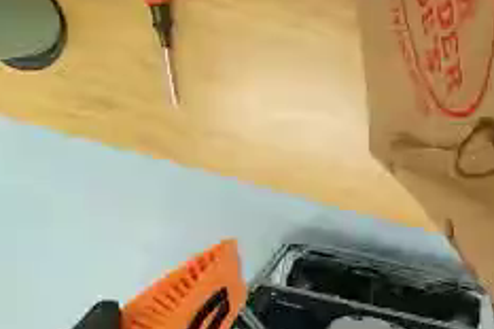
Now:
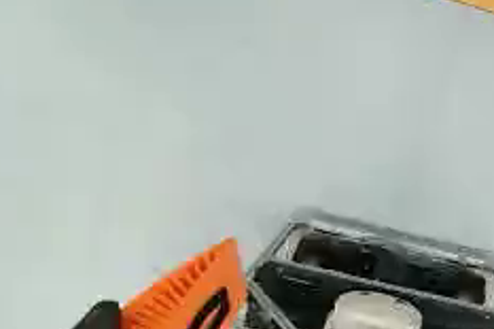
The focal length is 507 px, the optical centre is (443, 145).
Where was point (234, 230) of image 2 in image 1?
hidden
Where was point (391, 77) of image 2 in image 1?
hidden
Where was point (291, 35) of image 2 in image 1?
hidden
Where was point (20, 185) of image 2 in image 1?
[4, 286]
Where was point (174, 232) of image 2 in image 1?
hidden
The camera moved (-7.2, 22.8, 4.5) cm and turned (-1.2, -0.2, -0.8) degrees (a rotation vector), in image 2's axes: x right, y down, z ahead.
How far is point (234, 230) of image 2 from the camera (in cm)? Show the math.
In image 1: hidden, so can't triangulate
Depth ≈ 134.2 cm
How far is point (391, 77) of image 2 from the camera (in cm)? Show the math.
In image 1: hidden, so can't triangulate
Depth ≈ 126.7 cm
